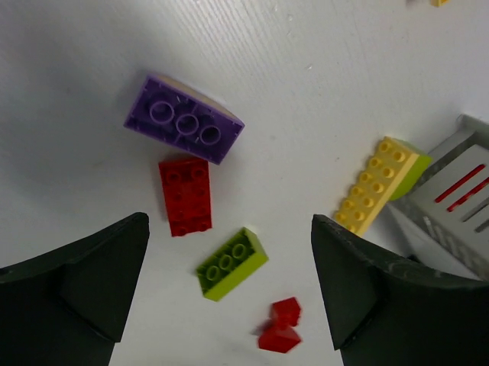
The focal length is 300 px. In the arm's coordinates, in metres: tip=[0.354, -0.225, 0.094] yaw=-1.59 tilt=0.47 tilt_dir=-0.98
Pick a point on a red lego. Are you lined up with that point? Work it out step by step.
Red lego: pixel (184, 177)
Where the gripper would land: (196, 162)
Offset right in the picture ≈ -0.009 m
Offset up in the picture ≈ -0.010 m
Picture right, in the arm's axes = (cos(yaw), sin(yaw)) = (cos(-1.59), sin(-1.59)) = (-0.019, -1.000)
Picture up, in the arm's axes = (-sin(yaw), cos(yaw)) = (1.000, -0.019)
Move = offset right × picture right + offset up × picture up = -0.009 × (-0.019, -1.000) + (-0.010) × (1.000, -0.019) = (-0.010, 0.009) m
Target = tip + move = (0.354, -0.225) + (-0.010, 0.009) = (0.344, -0.216) m
Length of the move = √((-0.010)² + 0.009²) = 0.013 m
Lined up (within 0.02 m)? 0.013 < 0.02, so yes
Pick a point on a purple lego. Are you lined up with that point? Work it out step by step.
Purple lego: pixel (170, 113)
Where the gripper would land: (196, 162)
Offset right in the picture ≈ -0.012 m
Offset up in the picture ≈ 0.035 m
Picture right, in the arm's axes = (cos(yaw), sin(yaw)) = (cos(-1.59), sin(-1.59)) = (-0.019, -1.000)
Picture up, in the arm's axes = (-sin(yaw), cos(yaw)) = (1.000, -0.019)
Move = offset right × picture right + offset up × picture up = -0.012 × (-0.019, -1.000) + 0.035 × (1.000, -0.019) = (0.035, 0.011) m
Target = tip + move = (0.354, -0.225) + (0.035, 0.011) = (0.389, -0.214) m
Length of the move = √(0.035² + 0.011²) = 0.037 m
Lined up (within 0.02 m)? 0.037 ≥ 0.02, so no
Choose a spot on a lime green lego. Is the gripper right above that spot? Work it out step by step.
Lime green lego: pixel (241, 255)
Where the gripper would land: (196, 162)
Offset right in the picture ≈ 0.031 m
Offset up in the picture ≈ -0.098 m
Picture right, in the arm's axes = (cos(yaw), sin(yaw)) = (cos(-1.59), sin(-1.59)) = (-0.019, -1.000)
Picture up, in the arm's axes = (-sin(yaw), cos(yaw)) = (1.000, -0.019)
Move = offset right × picture right + offset up × picture up = 0.031 × (-0.019, -1.000) + (-0.098) × (1.000, -0.019) = (-0.099, -0.029) m
Target = tip + move = (0.354, -0.225) + (-0.099, -0.029) = (0.255, -0.254) m
Length of the move = √((-0.099)² + (-0.029)²) = 0.103 m
Lined up (within 0.02 m)? 0.103 ≥ 0.02, so no
